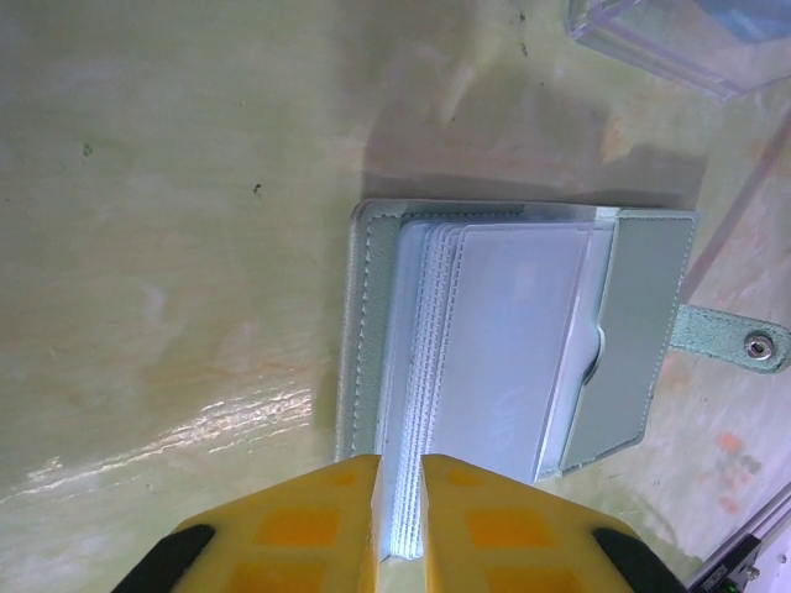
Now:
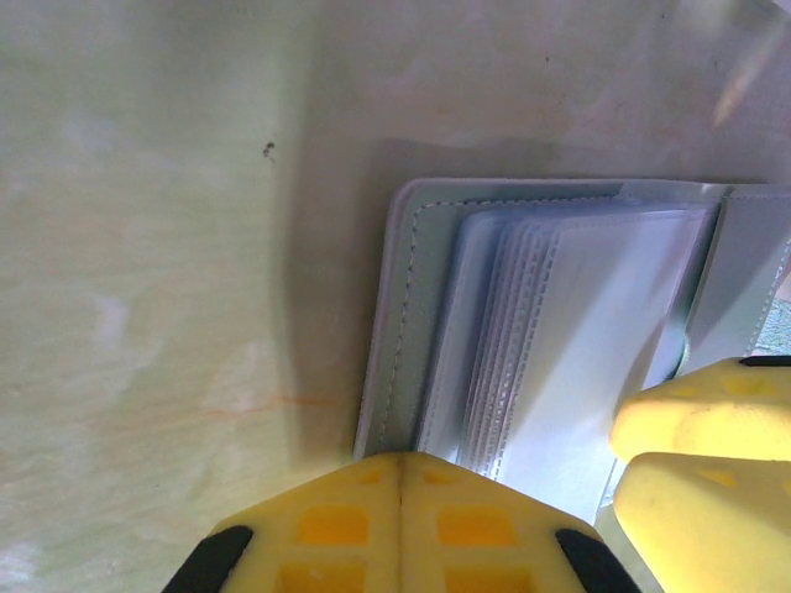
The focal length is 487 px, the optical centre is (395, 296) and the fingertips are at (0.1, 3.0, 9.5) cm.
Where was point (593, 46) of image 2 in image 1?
[488, 109]
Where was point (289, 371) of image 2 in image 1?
[275, 344]
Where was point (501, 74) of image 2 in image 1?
[419, 132]
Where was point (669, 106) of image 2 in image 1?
[558, 147]
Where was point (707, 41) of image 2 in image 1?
[584, 98]
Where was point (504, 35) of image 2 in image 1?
[419, 107]
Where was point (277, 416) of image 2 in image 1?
[267, 378]
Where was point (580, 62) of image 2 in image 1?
[479, 120]
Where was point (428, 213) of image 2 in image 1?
[377, 222]
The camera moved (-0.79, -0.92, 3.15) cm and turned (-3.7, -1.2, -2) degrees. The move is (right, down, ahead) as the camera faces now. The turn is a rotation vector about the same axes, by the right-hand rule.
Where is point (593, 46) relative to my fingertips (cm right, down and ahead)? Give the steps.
Match in image 1: (488, 109)
Lens distortion: small
With the camera's turn undone = (488, 109) rotated by (3.7, 1.2, 2) degrees = (509, 75)
Parallax in x = 509 - 593 = -84 px
Pixels from centre = 509 - 395 = 114 px
Depth = (focal length · move right - pixels from centre · move ahead) / parallax = (487 · (-0.79) - 114 · 3.15) / (-84) = (-384.73 - 359.1) / (-84) = -743.83 / (-84) = 8.9 cm
Right of the camera = (x - centre x) · depth / focal length = (593 - 395) · 8.9 / 487 = 3.6 cm
Down from the camera = (y - centre y) · depth / focal length = (46 - 296) · 8.9 / 487 = -4.6 cm
Offset = (right, down, depth) - fingertips = (3.6, -4.6, 8.9) - (0.1, 3.0, 9.5) = (3.5, -7.6, -0.6) cm
Between the fingers? no
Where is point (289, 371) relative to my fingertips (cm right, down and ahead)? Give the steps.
Match in image 1: (275, 344)
Lens distortion: small
With the camera's turn undone = (275, 344) rotated by (3.7, 1.2, 2) degrees = (285, 308)
Parallax in y = 308 - 371 = -63 px
Pixels from centre = 308 - 296 = 12 px
Depth = (focal length · move down - pixels from centre · move ahead) / parallax = (487 · (-0.92) - 12 · 3.15) / (-63) = (-448.04 - 37.8) / (-63) = -485.84 / (-63) = 7.7 cm
Right of the camera = (x - centre x) · depth / focal length = (289 - 395) · 7.7 / 487 = -1.7 cm
Down from the camera = (y - centre y) · depth / focal length = (371 - 296) · 7.7 / 487 = 1.2 cm
Offset = (right, down, depth) - fingertips = (-1.7, 1.2, 7.7) - (0.1, 3.0, 9.5) = (-1.8, -1.8, -1.8) cm
Between the fingers? no
